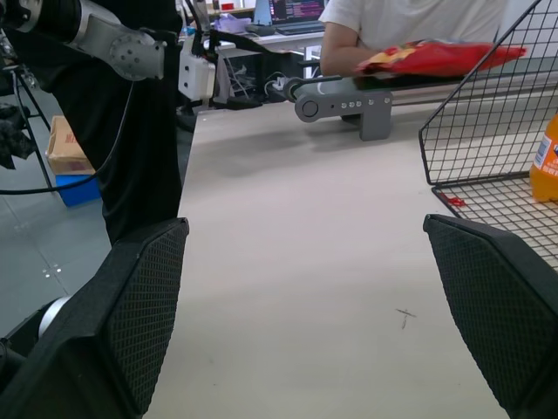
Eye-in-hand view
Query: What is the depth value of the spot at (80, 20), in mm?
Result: Estimated at 379 millimetres.
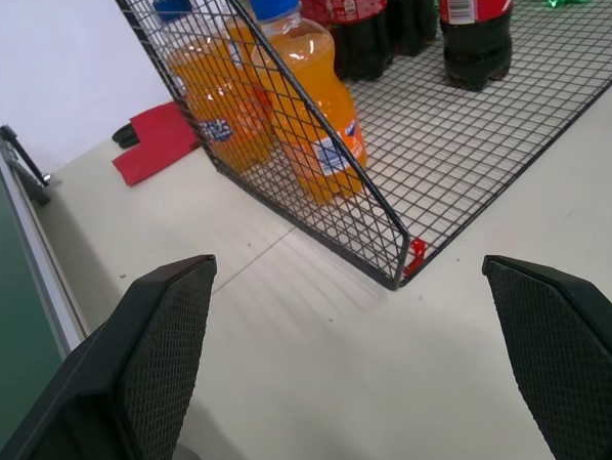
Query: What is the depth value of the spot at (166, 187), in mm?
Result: Estimated at 447 millimetres.
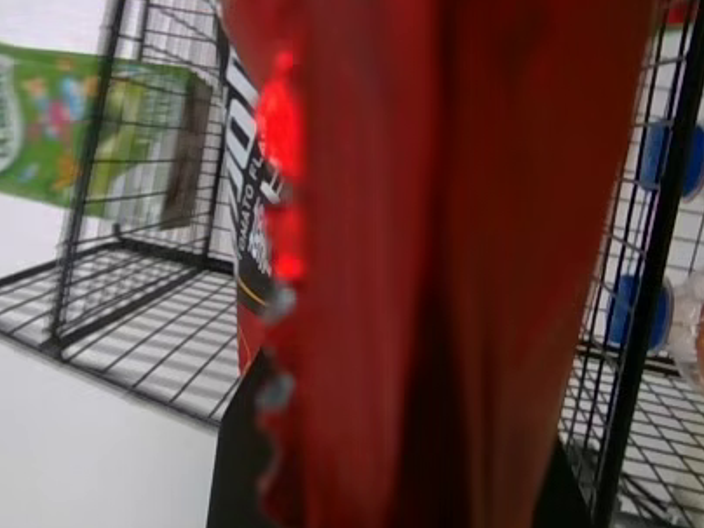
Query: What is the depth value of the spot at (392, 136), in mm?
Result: Estimated at 56 millimetres.
